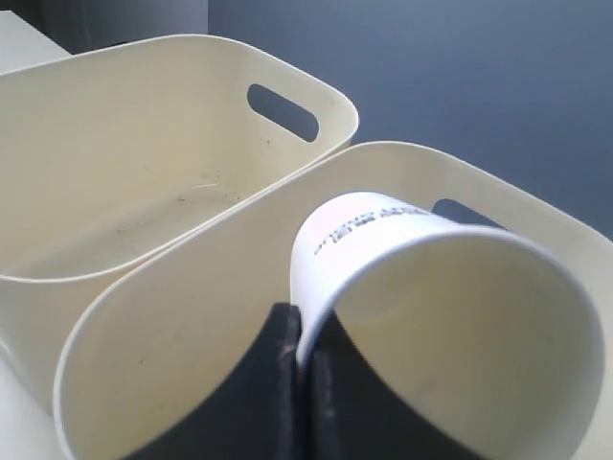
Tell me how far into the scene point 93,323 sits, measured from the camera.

17.3 cm.

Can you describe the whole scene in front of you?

Two cream-coloured bins with rounded corners and cut-out handles sit side by side against a dark blue-grey background. A white cup with dark printing on its side is held by a dark gripper over the nearer bin. The farther bin looks empty apart from a faint mark on its bottom.

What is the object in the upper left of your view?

It is a cream-coloured open bin with an oval handle hole.

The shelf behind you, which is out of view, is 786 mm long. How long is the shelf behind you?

786 mm

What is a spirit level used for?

It is used to check whether a surface is perfectly horizontal or vertical.

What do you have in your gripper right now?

A white cup

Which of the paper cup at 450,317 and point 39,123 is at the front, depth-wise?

The paper cup at 450,317.

